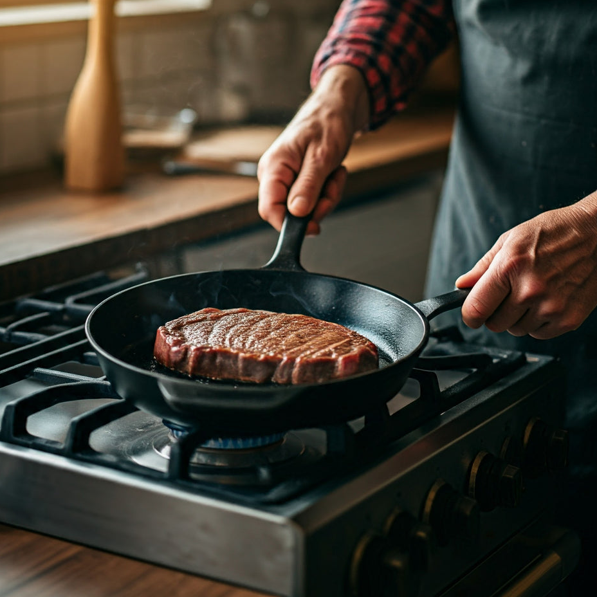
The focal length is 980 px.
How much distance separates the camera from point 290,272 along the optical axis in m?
1.14

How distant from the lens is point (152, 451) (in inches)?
35.6

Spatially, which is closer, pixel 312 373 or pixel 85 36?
pixel 312 373

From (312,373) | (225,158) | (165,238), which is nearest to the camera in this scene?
(312,373)

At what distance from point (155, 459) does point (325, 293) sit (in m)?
0.35

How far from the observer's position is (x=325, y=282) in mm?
1155

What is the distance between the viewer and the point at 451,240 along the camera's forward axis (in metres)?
1.62

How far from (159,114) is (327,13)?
893 millimetres

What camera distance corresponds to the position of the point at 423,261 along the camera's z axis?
2.51 m

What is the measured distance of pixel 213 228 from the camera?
5.89ft

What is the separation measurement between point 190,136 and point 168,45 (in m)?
0.25

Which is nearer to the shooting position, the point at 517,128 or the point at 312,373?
the point at 312,373

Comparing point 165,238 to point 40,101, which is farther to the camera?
point 40,101

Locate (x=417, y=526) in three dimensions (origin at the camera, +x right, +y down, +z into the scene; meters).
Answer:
(0.10, 0.19, 0.84)

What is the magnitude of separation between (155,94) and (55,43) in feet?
1.21

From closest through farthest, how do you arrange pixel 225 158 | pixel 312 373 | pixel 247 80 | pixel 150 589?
pixel 150 589 < pixel 312 373 < pixel 225 158 < pixel 247 80

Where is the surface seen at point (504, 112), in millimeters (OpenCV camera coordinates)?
(307, -277, 1464)

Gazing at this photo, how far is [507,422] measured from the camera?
40.2 inches

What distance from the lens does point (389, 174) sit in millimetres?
2237

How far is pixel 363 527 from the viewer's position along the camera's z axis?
31.3 inches

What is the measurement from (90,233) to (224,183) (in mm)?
468

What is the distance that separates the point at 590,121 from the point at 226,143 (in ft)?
3.67

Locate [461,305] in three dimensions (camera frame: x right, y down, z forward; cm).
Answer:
(17, 1, 101)
